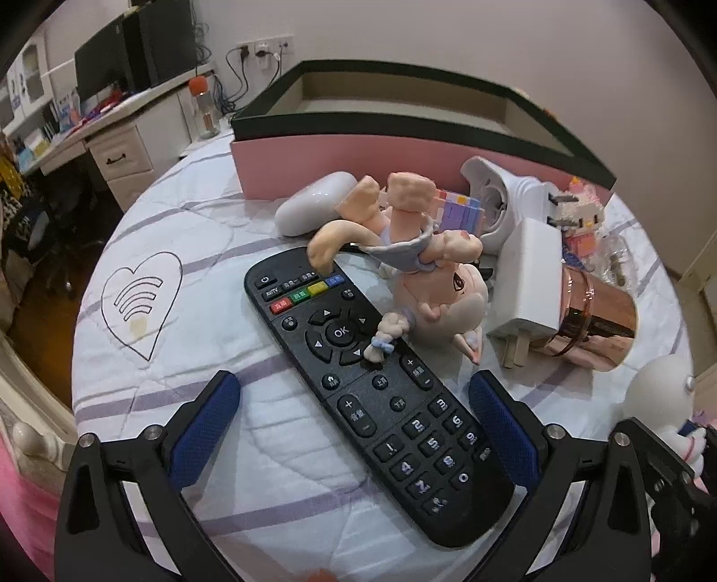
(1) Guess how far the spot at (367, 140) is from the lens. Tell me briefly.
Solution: From the lens, the spot at (367, 140) is about 5.2 inches away.
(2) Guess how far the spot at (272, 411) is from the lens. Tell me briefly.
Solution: From the lens, the spot at (272, 411) is about 3.7 inches away.
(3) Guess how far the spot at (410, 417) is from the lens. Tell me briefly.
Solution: From the lens, the spot at (410, 417) is about 3.4 inches away.
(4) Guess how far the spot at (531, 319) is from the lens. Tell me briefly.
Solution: From the lens, the spot at (531, 319) is about 3.4 inches away.
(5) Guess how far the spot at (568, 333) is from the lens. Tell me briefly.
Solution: From the lens, the spot at (568, 333) is about 3.3 inches away.
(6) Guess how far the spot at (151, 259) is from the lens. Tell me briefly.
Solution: From the lens, the spot at (151, 259) is about 5.3 inches away.
